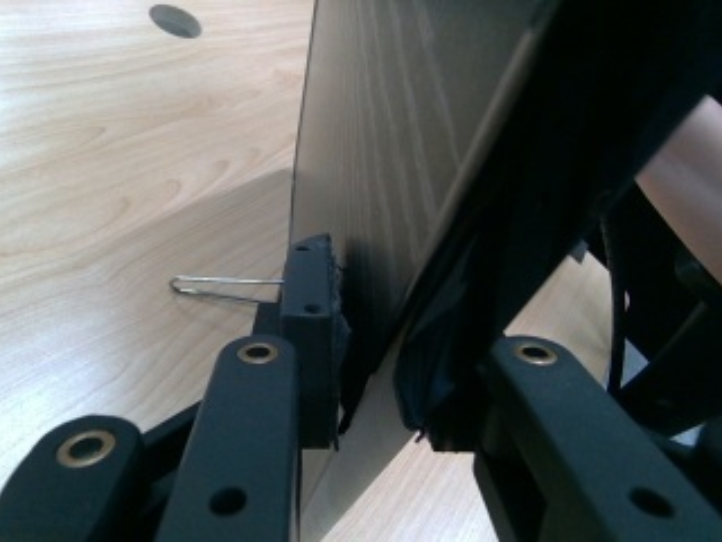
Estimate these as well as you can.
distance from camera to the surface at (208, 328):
29 centimeters.
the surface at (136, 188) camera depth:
32 centimeters.
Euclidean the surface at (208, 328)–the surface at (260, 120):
22 centimeters.
